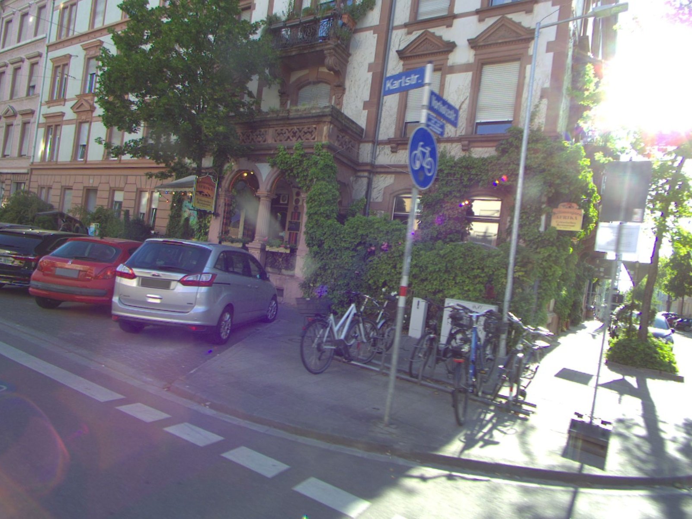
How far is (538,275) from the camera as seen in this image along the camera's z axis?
357 inches

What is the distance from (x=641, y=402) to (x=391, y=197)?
866cm

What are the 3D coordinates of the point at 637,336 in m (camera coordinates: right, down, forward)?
(8.28, 2.10, 11.91)

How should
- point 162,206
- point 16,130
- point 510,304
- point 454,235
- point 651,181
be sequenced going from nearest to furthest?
point 651,181 < point 510,304 < point 454,235 < point 162,206 < point 16,130

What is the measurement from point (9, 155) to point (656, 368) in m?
35.8

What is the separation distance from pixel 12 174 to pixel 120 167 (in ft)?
40.5

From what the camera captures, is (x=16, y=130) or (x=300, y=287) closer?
(x=300, y=287)

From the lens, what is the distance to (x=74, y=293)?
789cm

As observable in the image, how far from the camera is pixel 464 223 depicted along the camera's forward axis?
478 inches

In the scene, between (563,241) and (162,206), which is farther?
(162,206)

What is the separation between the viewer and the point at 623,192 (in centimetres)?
452

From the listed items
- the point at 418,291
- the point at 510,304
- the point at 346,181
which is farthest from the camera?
the point at 346,181

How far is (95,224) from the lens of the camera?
19.6 metres

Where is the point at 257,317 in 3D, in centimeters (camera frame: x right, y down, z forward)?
(-186, 117, 894)

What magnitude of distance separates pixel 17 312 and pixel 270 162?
25.0ft

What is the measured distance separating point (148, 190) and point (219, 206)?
7631 millimetres

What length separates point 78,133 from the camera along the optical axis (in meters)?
24.2

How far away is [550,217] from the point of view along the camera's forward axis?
1127cm

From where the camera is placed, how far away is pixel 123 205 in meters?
21.2

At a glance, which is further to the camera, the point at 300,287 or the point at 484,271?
the point at 300,287

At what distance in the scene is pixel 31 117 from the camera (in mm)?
27225

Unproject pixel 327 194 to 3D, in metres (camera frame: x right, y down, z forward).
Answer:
(-0.51, -1.74, 12.03)

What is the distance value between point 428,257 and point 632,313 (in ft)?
21.5
